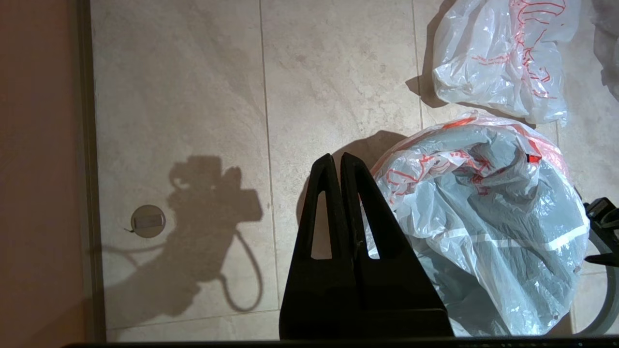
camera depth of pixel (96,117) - 57.2 cm
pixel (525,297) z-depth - 34.5 cm
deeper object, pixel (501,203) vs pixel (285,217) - pixel (285,217)
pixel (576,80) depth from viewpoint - 67.1 cm
